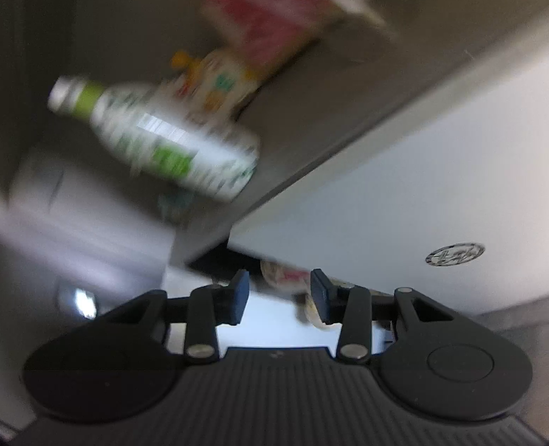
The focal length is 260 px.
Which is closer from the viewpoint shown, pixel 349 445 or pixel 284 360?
pixel 349 445

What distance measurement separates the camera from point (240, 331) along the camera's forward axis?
0.556 metres

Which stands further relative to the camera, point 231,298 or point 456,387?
point 231,298

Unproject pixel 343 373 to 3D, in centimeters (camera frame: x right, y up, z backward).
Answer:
(1.6, -3.4, -5.1)

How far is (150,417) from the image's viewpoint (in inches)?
1.42

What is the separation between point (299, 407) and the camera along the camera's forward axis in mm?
42

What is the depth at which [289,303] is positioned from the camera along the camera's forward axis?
2.118 ft

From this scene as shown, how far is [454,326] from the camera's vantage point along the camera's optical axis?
6.1cm

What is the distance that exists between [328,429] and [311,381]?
14 mm

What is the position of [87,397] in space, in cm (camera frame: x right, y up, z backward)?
(-4.1, -3.7, -3.6)

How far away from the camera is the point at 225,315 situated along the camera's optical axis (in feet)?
0.318

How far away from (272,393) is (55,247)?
58.5 centimetres

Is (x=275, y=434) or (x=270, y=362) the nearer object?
(x=275, y=434)

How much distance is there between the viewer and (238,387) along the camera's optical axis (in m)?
0.048

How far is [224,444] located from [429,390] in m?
0.043

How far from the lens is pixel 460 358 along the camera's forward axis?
0.155ft

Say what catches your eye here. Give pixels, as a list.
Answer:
- white door (415, 207)
